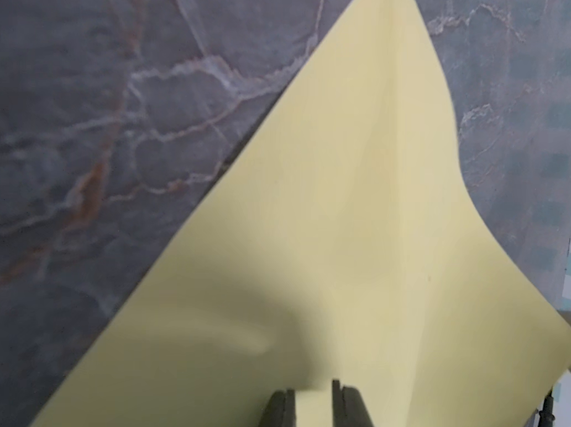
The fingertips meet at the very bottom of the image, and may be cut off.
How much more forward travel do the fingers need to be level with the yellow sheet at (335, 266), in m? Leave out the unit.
0.023
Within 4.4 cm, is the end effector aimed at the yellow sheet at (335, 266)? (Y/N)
Y
